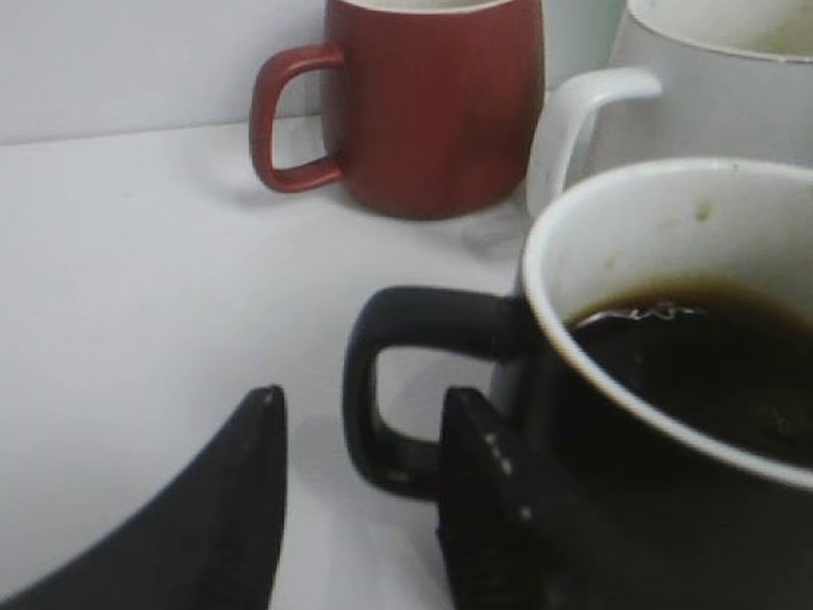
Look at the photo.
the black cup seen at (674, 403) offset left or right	64 mm to the right
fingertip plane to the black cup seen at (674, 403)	27 mm
